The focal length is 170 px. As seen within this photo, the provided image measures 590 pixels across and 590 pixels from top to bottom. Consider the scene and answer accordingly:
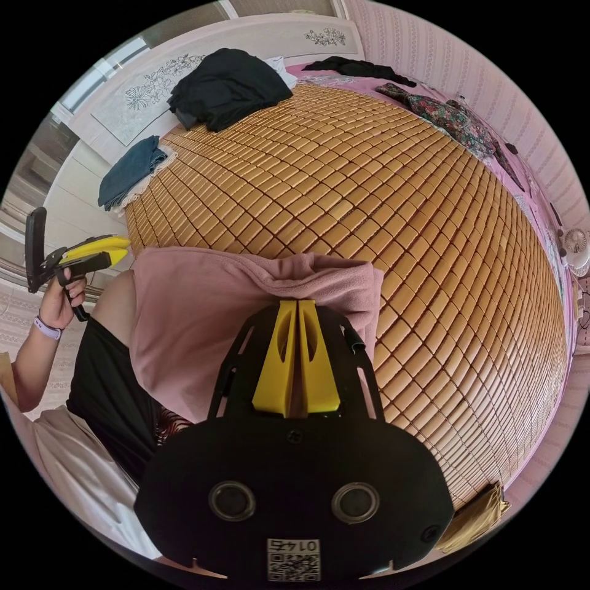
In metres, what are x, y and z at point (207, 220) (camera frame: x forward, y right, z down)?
(0.274, -0.163, -0.147)

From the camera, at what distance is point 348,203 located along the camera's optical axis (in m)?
0.243

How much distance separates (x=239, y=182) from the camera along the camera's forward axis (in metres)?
0.276

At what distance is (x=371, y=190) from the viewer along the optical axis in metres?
0.242

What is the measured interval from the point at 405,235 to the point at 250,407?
0.947ft

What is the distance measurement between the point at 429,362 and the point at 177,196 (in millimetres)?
584

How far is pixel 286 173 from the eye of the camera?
0.881 ft

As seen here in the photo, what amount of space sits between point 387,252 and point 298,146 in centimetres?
28.7

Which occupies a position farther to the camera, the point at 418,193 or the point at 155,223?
the point at 155,223

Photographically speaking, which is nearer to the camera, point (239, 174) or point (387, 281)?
point (387, 281)

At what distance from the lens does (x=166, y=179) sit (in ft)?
1.117

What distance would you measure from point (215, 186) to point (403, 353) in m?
0.443

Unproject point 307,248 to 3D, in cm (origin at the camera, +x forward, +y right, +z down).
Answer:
(23.6, 1.7, -7.2)

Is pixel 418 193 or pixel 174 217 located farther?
pixel 174 217

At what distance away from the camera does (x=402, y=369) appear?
194mm

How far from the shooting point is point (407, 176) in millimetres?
237

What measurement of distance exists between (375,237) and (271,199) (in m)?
0.178

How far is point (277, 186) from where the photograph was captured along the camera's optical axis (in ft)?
0.861

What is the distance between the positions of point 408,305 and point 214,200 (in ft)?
1.242

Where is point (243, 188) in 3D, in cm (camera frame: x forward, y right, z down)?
(27.1, -9.6, -20.4)

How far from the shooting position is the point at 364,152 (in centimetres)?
25.7
